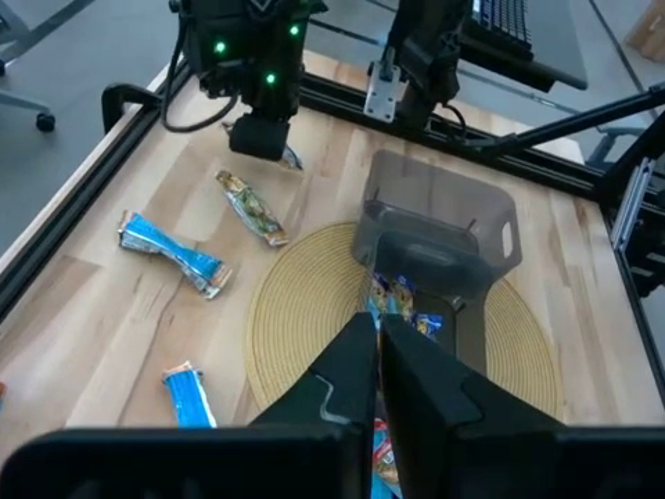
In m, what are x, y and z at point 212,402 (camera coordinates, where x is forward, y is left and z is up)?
(0.412, 0.110, -0.141)

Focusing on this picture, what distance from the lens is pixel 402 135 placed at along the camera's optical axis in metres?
0.752

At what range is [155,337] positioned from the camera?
437 mm

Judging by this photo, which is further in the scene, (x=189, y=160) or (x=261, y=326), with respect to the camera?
(x=189, y=160)

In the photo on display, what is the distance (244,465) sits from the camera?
3.5cm

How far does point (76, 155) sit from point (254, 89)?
4.666 ft

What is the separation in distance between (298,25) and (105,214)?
11.68 inches

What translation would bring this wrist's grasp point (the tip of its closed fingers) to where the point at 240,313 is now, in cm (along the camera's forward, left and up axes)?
(36.7, 10.9, -4.8)

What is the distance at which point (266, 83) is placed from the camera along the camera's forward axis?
1.622 feet

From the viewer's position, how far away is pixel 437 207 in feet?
2.104

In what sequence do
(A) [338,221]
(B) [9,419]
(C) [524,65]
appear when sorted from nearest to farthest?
(B) [9,419], (A) [338,221], (C) [524,65]

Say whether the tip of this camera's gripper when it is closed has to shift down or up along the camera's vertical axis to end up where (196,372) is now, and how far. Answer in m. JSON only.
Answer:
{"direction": "down", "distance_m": 0.092}

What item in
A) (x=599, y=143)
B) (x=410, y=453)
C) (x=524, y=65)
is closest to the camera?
(x=410, y=453)

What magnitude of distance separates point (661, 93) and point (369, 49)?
2.331 metres

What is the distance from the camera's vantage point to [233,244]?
531 mm

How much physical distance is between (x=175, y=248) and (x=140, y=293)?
0.057 metres

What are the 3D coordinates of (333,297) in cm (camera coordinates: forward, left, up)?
(51.8, -0.1, -5.5)

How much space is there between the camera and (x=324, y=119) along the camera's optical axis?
28.79 inches

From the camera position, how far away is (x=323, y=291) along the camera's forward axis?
520 millimetres

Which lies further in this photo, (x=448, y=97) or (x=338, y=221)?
(x=448, y=97)

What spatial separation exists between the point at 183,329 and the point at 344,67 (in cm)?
60.1

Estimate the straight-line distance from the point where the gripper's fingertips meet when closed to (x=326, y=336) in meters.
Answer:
0.383

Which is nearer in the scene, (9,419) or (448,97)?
(9,419)

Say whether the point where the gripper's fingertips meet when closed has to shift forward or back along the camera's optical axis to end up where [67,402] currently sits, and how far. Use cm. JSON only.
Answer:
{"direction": "forward", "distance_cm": 27.3}

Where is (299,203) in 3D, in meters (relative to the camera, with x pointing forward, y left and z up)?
(0.601, 0.043, 0.062)

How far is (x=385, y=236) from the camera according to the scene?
1.638 ft

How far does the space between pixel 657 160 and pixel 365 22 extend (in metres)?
2.659
